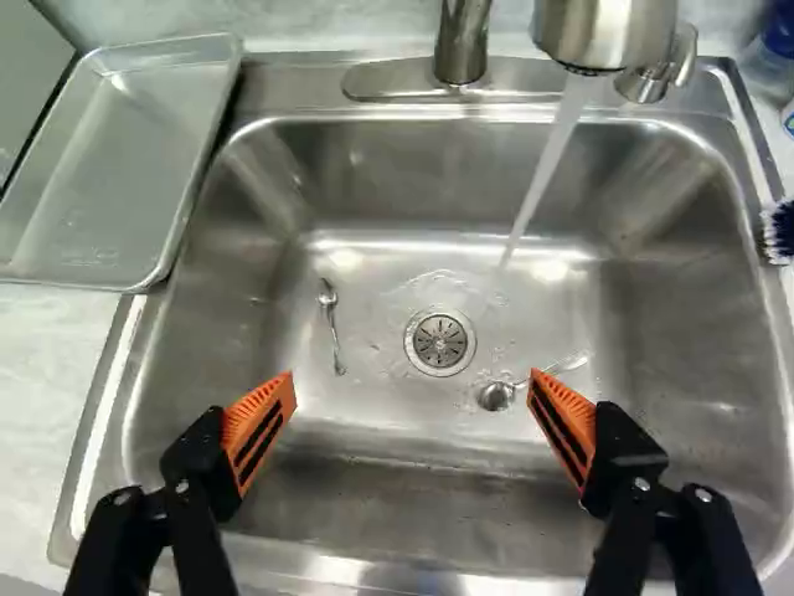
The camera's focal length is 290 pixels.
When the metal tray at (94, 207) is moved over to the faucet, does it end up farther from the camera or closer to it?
closer
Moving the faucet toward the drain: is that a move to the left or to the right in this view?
left
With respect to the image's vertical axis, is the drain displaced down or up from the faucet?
down
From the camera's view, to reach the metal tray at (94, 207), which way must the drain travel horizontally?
left
